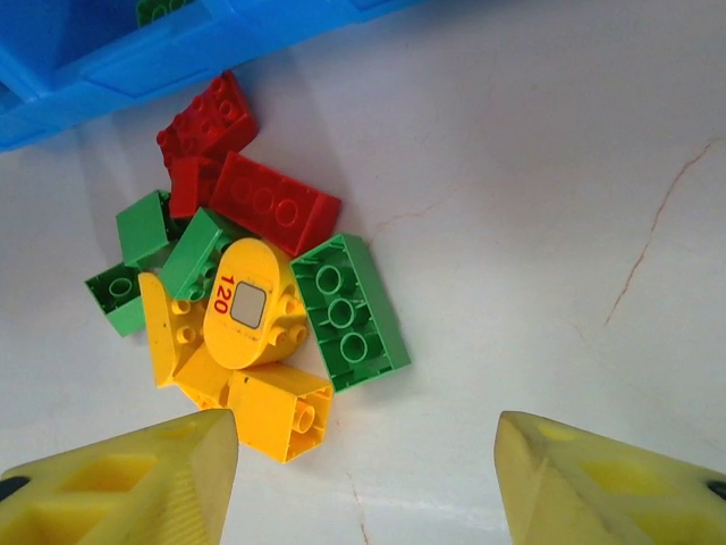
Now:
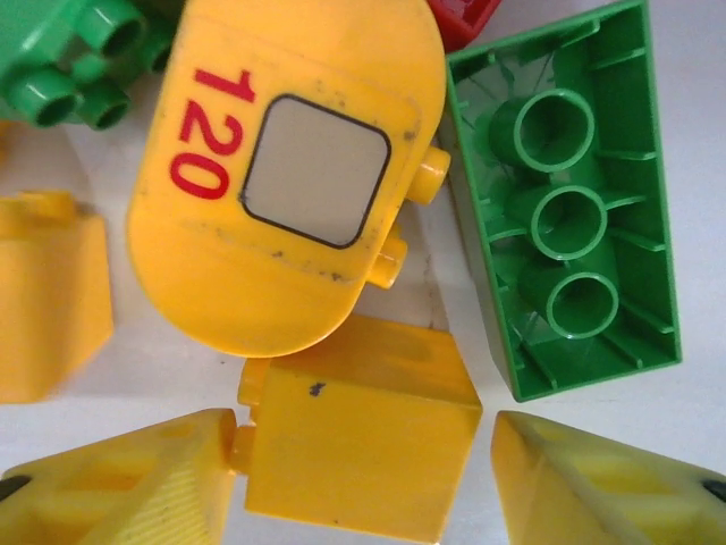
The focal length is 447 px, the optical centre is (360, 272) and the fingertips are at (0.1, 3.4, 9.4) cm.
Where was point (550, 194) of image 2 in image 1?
[331, 303]
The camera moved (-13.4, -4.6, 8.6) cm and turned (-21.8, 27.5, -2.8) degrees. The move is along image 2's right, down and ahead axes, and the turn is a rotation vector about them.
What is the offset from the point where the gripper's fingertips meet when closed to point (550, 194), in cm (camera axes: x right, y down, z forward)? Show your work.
In image 1: (331, 303)
Lens distortion: small
With the camera's turn undone = (331, 303) rotated by (21.8, -27.5, 2.8) degrees = (80, 106)
Disparity in x = 80 − 550 = -470 px
Pixels from centre = 80 − 360 = -280 px
Depth = (focal length × move right − pixels from centre × move ahead) / disparity = (447 × (-13.4) − (-280) × 8.6) / (-470) = (-5989.8 − (-2408)) / (-470) = -3581.8 / (-470) = 7.6 cm
Right of the camera = (x − centre x) × depth / focal length = (550 − 360) × 7.6 / 447 = 3.2 cm
Down from the camera = (y − centre y) × depth / focal length = (194 − 272) × 7.6 / 447 = -1.3 cm
From the fingertips = (right, down, depth) − fingertips = (3.2, -1.3, 7.6) − (0.1, 3.4, 9.4) = (3.1, -4.7, -1.8) cm
Between the fingers? no
